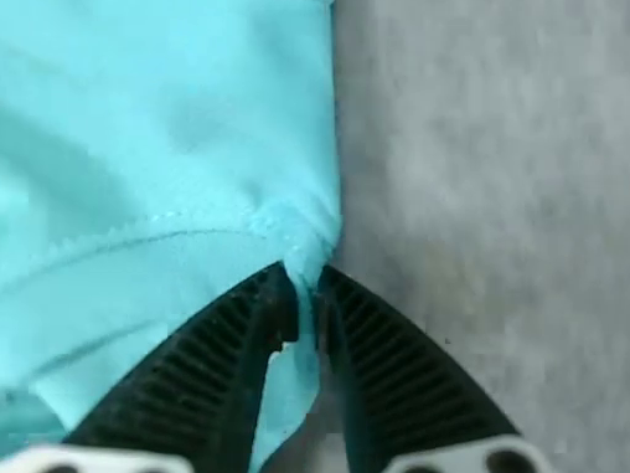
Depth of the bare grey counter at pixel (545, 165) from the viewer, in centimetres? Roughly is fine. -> 13 cm, roughly.
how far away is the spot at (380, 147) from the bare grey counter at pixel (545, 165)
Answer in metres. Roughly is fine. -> They're about 0.04 m apart.
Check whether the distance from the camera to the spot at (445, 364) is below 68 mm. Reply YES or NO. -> NO
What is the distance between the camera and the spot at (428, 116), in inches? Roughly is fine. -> 5 in from the camera.
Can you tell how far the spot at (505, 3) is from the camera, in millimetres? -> Roughly 111 mm.
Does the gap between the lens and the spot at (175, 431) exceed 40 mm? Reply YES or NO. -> YES
